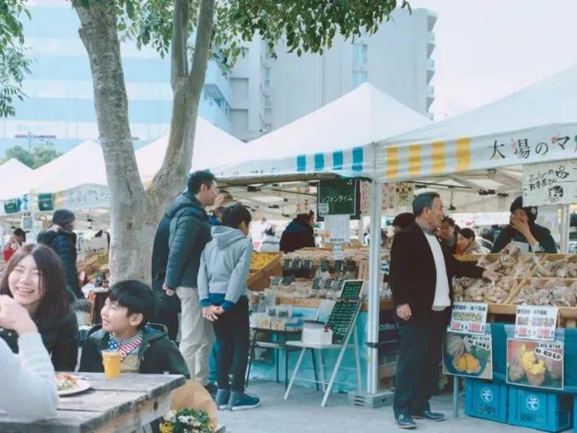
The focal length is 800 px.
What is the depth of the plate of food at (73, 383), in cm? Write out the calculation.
Edges: (57, 385), (91, 385)
Actual span ≈ 12.8 cm
Span in the image = 91 - 57 = 34 px
Distance = focal length · actual span / span in the image = 800 · 12.8 / 34 = 301.2 cm
